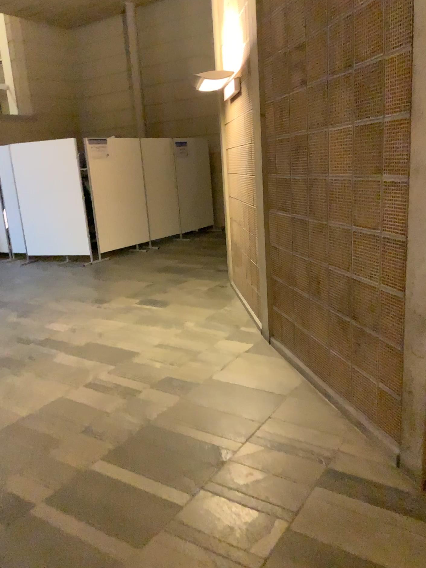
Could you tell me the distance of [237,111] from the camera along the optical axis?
395 centimetres

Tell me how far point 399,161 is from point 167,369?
221 cm

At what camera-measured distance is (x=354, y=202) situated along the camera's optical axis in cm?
238

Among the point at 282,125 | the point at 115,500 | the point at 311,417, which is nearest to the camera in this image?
the point at 115,500

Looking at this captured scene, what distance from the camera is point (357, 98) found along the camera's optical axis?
224 centimetres

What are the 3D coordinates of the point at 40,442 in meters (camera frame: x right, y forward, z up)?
(-0.97, 2.71, -0.89)

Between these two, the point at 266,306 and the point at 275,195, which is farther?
the point at 266,306

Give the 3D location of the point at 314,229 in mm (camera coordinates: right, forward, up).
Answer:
(603, 2862, 324)

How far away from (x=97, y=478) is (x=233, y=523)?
0.74 m

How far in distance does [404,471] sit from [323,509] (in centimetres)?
45

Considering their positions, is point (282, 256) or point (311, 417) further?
point (282, 256)

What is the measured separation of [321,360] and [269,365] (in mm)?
554

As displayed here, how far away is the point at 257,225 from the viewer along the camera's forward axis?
3.95 m

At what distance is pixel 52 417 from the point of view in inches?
117

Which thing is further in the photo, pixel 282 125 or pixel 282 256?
pixel 282 256

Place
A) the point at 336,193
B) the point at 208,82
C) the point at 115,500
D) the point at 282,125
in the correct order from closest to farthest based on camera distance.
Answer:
the point at 115,500, the point at 336,193, the point at 282,125, the point at 208,82

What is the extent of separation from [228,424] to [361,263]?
1167mm

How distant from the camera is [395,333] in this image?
7.20 feet

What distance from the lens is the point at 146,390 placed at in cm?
324

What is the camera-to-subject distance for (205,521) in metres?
2.02

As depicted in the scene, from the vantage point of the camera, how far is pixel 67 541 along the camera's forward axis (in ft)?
6.43

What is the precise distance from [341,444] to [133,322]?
2638 mm

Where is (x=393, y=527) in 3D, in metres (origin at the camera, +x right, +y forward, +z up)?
(0.72, 1.92, -0.97)
